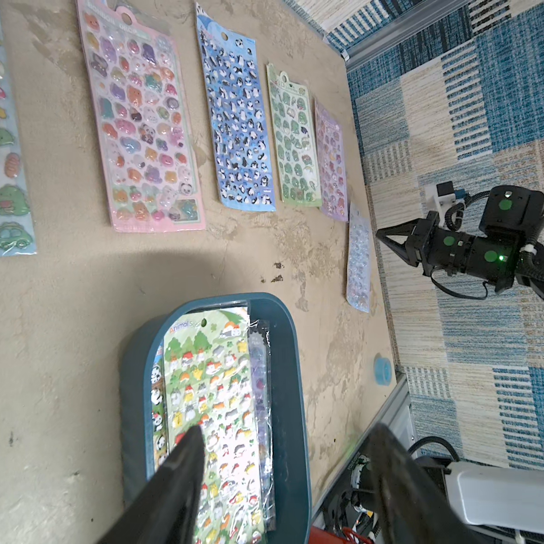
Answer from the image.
For the fingertips to be even with the teal storage box near (288, 376), the arm must advance 0.17 m.
Compared with the fingertips, the green multicolour sheet near (217, 400) sits off to the side by 0.07 m to the left.
To be level with the green multicolour sheet near (217, 400), the gripper must still advance 0.14 m.
